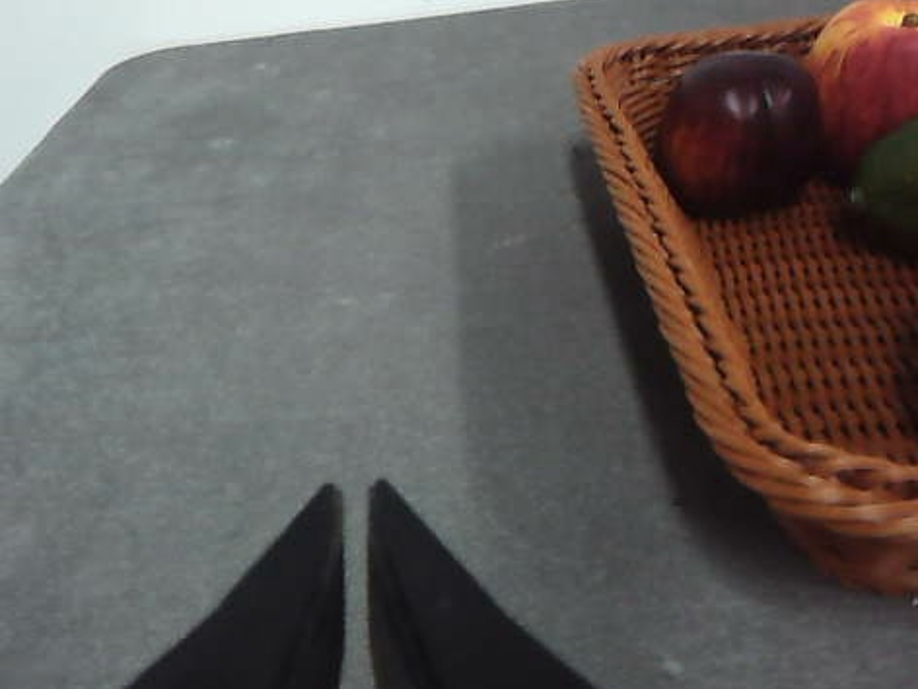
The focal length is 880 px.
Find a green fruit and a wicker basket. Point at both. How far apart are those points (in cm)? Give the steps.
Green fruit: at (907, 193), depth ≈ 30.8 cm
Wicker basket: at (790, 324), depth ≈ 30.9 cm
Offset across the image ≈ 6.0 cm
Depth offset = 30.9 − 30.8 = 0.1 cm
Straight-line distance = √(offset across the image² + depth offset²) = √(6.0² + 0.1²) = 6.0 cm
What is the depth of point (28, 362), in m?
0.38
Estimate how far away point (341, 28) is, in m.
0.73
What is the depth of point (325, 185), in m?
0.48
